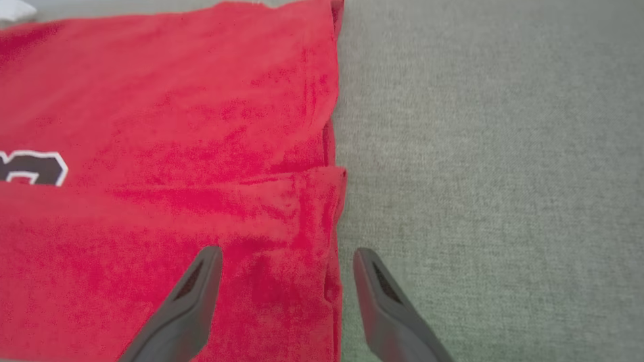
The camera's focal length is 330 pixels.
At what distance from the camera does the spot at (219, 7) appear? About 23.4 cm.
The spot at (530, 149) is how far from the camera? Around 18.2 cm.
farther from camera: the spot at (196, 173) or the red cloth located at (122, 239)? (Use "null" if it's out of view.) the spot at (196, 173)
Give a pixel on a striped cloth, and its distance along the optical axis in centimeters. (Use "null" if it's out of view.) null
